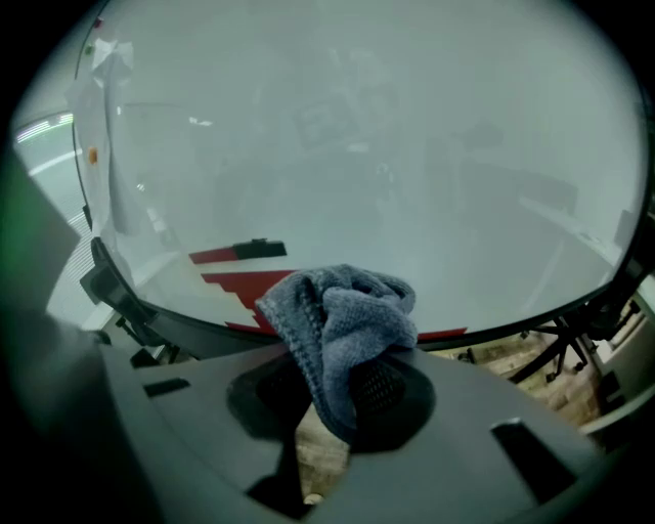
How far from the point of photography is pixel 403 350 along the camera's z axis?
0.260ft

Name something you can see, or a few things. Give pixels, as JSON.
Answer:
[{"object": "blue-grey cloth", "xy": [342, 316]}]
